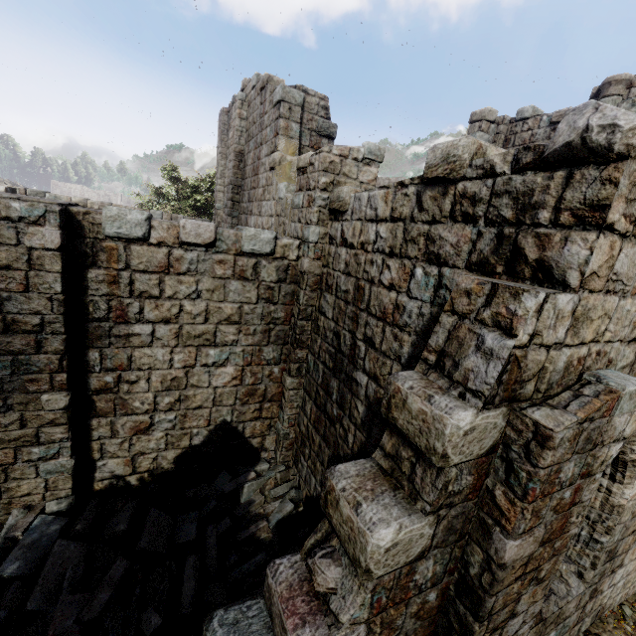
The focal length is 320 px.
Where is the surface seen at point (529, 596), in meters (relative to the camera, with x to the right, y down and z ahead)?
(2.15, 2.84, 3.24)

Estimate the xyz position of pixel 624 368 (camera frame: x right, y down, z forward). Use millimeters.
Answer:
(3284, 538, 3406)

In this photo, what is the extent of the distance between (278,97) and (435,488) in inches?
423

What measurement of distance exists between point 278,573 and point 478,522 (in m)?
1.87

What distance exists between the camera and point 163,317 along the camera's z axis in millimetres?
5969

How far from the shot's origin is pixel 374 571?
7.91ft

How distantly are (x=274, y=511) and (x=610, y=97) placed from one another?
14697 millimetres

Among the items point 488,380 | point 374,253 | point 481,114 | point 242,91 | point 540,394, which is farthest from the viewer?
point 242,91

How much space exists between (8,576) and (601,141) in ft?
27.8

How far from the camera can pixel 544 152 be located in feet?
9.00

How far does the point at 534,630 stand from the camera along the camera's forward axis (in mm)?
4957

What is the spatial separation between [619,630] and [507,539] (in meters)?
7.33

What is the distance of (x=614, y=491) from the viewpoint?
5.08 metres

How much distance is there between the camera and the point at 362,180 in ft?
21.2

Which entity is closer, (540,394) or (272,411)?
(540,394)

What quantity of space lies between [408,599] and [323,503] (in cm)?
109

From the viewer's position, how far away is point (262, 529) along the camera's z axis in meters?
6.44

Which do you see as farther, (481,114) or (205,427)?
(481,114)

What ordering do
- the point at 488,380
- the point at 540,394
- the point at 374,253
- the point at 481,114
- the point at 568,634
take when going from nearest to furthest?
1. the point at 488,380
2. the point at 540,394
3. the point at 374,253
4. the point at 568,634
5. the point at 481,114

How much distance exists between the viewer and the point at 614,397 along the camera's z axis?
2.63 metres

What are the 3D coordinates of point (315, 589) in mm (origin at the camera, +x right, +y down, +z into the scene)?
(-21, 2282, 2670)

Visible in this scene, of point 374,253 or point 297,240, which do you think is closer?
point 374,253

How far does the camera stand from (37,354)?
5016 mm
